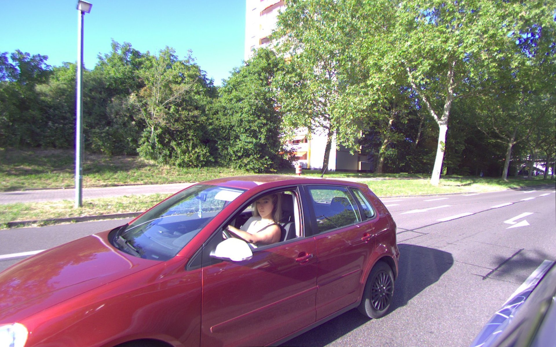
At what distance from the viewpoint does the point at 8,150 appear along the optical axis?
653 inches

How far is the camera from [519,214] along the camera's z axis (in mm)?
10401

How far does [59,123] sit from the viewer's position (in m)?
17.9

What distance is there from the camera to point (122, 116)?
19461 mm

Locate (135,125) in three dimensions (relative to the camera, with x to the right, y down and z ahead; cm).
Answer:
(-951, -295, 1974)

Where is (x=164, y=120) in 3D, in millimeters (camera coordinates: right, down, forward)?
(-7230, -3141, 18896)

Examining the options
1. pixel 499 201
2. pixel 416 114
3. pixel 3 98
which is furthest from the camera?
pixel 416 114

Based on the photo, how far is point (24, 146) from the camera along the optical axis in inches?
666

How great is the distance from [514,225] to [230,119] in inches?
726

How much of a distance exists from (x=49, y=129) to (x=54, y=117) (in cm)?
106

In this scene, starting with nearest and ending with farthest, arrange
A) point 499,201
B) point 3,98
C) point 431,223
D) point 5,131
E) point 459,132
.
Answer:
1. point 431,223
2. point 499,201
3. point 5,131
4. point 3,98
5. point 459,132

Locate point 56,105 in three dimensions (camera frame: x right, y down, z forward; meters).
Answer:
(-13.99, -4.02, 18.48)

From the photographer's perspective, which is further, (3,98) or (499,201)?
(3,98)

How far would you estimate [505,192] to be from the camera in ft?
69.5

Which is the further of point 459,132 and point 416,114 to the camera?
point 459,132

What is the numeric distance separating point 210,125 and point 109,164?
7433 millimetres

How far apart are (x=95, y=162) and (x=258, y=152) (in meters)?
11.2

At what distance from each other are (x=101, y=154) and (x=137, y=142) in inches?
90.7

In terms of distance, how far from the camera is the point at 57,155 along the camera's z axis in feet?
55.7

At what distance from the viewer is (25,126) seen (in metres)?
16.6

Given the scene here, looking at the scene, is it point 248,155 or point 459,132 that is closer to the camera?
point 248,155

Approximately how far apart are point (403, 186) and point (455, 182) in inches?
400

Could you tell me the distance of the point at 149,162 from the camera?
18.5 meters
